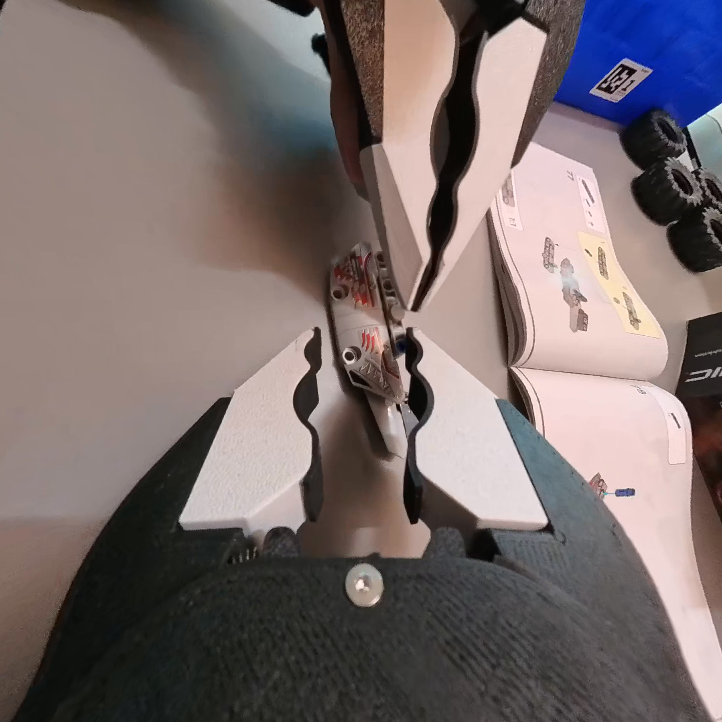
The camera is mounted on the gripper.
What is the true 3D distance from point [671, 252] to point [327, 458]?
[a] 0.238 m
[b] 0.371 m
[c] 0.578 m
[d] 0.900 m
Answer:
[b]
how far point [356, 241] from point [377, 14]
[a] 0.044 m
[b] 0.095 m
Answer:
[b]
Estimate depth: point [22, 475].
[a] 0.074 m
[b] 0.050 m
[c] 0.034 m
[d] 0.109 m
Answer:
[d]
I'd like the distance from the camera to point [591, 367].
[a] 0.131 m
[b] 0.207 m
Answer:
[b]
